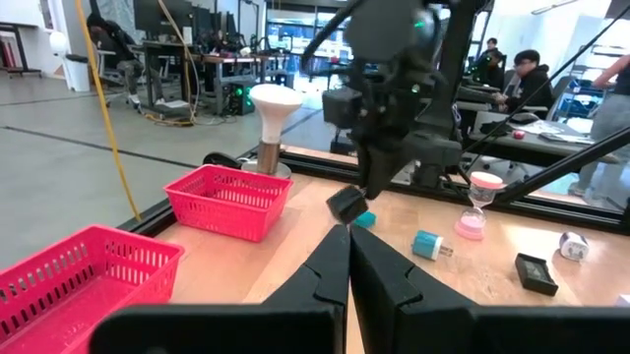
camera-to-point 123,147 distance (m): 3.044
depth to point 72,258 (m): 0.305
farther of point 226,267 and point 352,319: point 226,267
d(point 226,267, point 352,319) (m): 0.156
depth excess of point 223,110 over point 525,33 (m): 0.779
range point 72,258 to point 223,110 (m): 4.350
